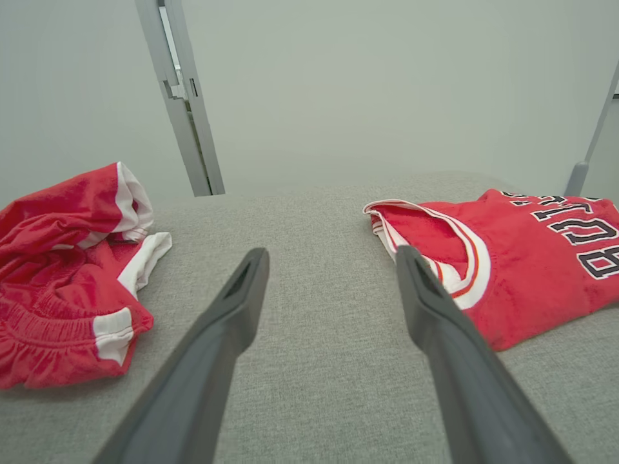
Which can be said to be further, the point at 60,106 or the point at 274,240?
the point at 60,106

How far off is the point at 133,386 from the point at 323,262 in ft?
0.570

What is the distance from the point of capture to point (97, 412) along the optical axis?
19.8 centimetres

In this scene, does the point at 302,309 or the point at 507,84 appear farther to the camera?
the point at 507,84

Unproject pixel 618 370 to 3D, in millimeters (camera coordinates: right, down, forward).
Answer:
(206, 93, 197)

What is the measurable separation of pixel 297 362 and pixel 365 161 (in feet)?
2.079

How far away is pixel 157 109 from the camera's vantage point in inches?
26.87

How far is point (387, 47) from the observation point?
651 mm

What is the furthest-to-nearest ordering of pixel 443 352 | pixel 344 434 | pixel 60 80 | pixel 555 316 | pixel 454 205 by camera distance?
1. pixel 60 80
2. pixel 454 205
3. pixel 555 316
4. pixel 344 434
5. pixel 443 352

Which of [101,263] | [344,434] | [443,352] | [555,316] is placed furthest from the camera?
[101,263]

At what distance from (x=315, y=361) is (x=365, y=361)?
0.112 ft

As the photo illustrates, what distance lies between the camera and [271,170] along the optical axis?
2.531 ft

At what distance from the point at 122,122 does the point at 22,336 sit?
613mm

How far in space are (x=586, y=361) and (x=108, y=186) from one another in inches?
16.04

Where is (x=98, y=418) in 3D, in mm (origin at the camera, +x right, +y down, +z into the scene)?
(-130, 115, 194)

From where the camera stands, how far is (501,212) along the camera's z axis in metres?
0.292

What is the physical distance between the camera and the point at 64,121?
26.66 inches

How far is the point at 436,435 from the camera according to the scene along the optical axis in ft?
0.578

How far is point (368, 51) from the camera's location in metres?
0.653

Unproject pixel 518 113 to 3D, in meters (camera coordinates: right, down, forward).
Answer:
(0.504, -0.288, 0.739)

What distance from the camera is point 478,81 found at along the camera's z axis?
697 mm

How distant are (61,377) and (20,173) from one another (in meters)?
0.777
